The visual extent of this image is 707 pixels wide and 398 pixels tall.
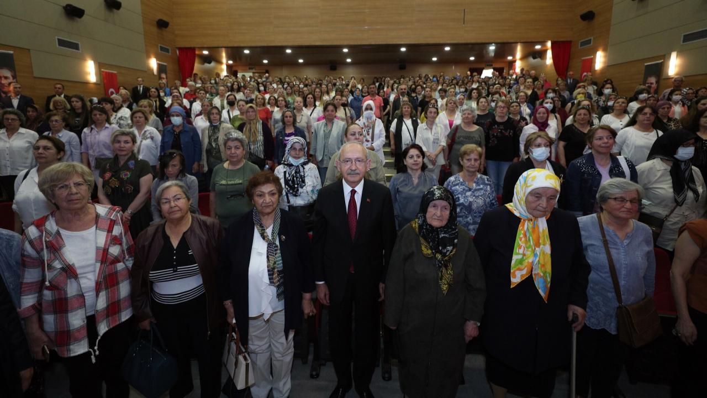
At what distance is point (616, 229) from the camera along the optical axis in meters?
2.31

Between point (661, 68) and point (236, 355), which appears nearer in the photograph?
point (236, 355)

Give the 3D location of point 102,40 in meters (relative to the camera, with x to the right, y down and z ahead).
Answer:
(-8.91, -5.64, 12.06)

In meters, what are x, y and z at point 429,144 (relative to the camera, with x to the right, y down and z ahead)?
(1.29, -0.93, 5.78)

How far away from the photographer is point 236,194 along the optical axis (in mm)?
3475

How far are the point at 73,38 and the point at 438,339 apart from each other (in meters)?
14.2

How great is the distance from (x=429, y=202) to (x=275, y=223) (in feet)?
3.57

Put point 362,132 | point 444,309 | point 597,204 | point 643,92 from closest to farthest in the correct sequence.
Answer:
point 444,309
point 597,204
point 362,132
point 643,92

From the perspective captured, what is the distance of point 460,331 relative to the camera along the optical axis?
2250 millimetres

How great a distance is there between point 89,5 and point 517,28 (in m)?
16.5

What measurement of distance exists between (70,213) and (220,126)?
3.74 meters

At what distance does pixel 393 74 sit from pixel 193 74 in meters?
12.7

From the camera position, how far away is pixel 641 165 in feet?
11.3

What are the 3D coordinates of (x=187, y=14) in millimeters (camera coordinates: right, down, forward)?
(-7795, -8651, 15961)

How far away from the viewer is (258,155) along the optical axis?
556 cm

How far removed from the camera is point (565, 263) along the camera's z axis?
2166mm

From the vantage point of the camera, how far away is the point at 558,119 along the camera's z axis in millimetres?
6242

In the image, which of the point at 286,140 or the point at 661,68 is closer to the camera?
the point at 286,140

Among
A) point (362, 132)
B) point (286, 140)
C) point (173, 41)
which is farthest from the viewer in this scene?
point (173, 41)

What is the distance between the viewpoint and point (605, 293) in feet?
7.59

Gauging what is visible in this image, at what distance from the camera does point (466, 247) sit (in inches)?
86.5

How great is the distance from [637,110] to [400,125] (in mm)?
3344

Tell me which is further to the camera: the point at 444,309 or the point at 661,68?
the point at 661,68
